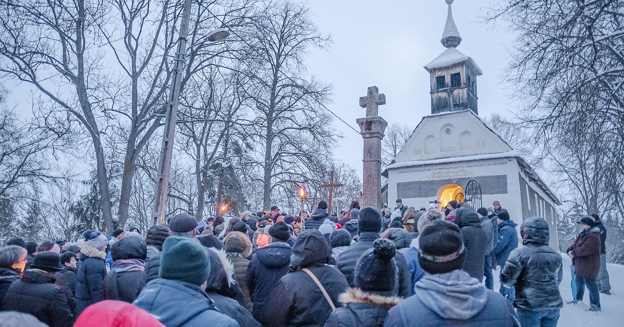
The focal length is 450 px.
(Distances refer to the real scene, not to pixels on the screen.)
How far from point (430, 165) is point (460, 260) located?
76.1 ft

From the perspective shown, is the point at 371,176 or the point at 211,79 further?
the point at 211,79

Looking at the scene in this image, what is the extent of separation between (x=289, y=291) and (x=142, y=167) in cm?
1649

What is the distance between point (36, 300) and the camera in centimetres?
385

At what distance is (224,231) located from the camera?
330 inches

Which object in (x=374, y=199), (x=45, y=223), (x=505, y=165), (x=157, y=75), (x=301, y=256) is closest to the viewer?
(x=301, y=256)

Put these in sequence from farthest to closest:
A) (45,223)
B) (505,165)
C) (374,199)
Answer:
(45,223)
(505,165)
(374,199)

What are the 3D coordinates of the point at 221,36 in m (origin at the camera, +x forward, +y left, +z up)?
(10.36, 2.10, 2.96)

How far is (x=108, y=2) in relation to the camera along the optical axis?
14.2 metres

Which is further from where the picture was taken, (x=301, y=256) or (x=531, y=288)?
(x=531, y=288)

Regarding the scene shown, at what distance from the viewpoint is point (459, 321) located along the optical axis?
204 centimetres

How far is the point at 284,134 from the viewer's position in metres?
21.4

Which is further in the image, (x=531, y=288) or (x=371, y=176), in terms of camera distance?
(x=371, y=176)

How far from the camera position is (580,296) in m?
8.44

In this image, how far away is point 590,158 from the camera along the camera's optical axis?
10359mm

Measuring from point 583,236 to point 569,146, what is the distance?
2291 mm

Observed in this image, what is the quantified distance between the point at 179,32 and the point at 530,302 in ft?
28.5

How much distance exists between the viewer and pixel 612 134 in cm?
1028

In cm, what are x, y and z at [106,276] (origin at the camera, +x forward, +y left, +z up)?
(420, 193, -107)

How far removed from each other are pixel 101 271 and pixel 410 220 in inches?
173

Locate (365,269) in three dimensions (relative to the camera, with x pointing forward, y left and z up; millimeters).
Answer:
(2631, -317, -623)

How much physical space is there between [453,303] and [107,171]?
22.0 metres

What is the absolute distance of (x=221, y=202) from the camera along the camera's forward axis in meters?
21.9
